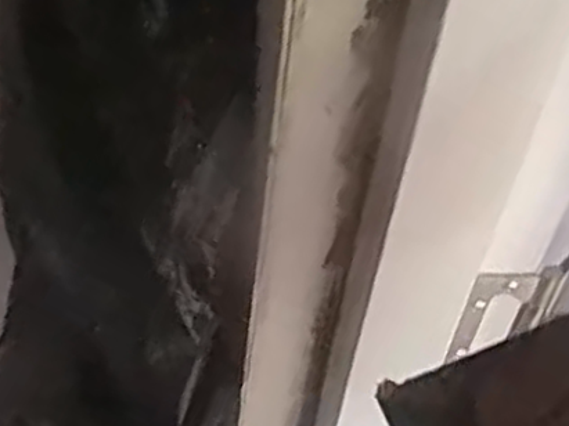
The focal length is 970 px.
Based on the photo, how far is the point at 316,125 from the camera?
480 millimetres

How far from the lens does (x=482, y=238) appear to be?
0.490 metres

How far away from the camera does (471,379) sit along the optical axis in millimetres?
380

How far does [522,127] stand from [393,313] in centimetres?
13.4

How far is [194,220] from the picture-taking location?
0.539m

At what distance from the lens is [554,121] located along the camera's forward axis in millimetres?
439

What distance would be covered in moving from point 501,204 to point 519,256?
0.061 m

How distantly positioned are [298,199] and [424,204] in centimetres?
9.0

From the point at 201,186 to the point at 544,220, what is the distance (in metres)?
0.185

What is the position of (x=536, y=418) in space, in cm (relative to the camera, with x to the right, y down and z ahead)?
(9.5, 7.7, 35.9)

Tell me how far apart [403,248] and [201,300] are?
0.475 feet

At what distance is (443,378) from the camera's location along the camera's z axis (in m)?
0.388

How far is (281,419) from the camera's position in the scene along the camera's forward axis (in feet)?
2.268

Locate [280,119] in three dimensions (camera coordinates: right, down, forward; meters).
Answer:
(-0.002, -0.045, 0.476)

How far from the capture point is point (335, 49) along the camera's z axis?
1.468 ft

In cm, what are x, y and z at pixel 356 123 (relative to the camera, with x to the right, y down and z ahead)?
(3.5, -4.4, 48.0)

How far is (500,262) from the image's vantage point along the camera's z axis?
51.9 cm
